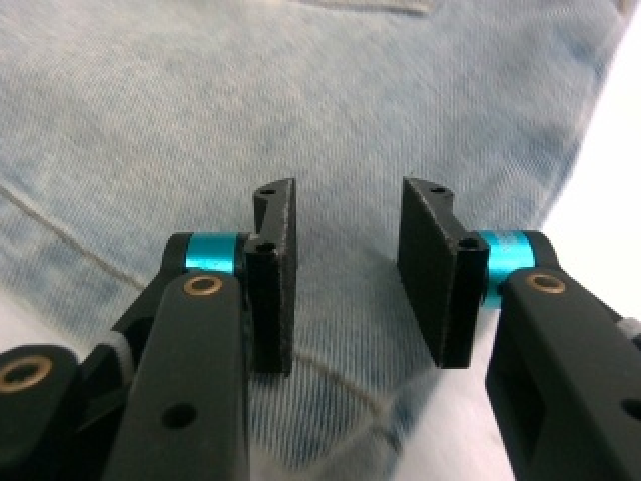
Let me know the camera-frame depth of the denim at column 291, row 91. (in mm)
113 mm

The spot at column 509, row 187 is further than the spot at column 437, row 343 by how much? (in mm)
25 mm

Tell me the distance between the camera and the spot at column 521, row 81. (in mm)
127 mm

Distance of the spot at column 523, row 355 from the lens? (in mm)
64 mm

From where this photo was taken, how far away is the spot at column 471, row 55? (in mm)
133 mm

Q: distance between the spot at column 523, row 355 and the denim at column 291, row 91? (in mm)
84 mm

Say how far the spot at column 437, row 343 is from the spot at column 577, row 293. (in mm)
25 mm

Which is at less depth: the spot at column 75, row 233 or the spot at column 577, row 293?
The spot at column 577, row 293

